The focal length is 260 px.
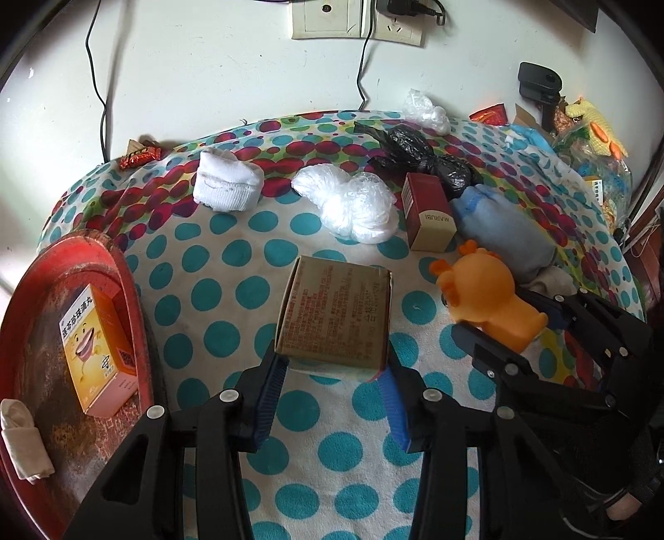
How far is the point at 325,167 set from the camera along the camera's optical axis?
17.3 centimetres

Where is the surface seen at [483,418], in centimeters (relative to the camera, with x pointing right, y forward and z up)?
(5.1, 6.6, -4.6)

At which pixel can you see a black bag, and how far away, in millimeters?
[419, 154], 214 millimeters

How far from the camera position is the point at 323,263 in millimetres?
111

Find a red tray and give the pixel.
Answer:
(104,254)

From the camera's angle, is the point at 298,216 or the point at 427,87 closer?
the point at 298,216

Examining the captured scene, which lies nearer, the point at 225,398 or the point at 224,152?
the point at 225,398

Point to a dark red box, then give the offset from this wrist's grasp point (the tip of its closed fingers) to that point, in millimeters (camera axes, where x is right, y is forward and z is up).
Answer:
(428,212), offset (70, 39, 85)

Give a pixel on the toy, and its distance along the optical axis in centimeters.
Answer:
(486,291), 12.7 centimeters

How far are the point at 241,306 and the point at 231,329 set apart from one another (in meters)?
0.017

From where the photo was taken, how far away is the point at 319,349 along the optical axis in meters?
0.094

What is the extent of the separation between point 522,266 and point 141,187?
0.385 metres

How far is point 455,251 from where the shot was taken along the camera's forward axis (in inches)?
7.44

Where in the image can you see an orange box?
[98, 345]

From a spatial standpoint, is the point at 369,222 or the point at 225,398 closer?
the point at 225,398

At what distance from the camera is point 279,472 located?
11.3 centimetres

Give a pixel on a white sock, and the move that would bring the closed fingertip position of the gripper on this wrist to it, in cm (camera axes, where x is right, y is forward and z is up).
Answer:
(226,181), offset (-7.8, 3.9, 11.0)

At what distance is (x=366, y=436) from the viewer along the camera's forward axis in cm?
12.5

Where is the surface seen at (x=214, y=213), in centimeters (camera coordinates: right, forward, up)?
(-10.2, 20.2, 6.1)

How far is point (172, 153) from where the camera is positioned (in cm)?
25.8

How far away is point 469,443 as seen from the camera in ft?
0.203

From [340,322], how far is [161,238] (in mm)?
188

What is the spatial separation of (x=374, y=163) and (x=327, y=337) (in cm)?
18.3
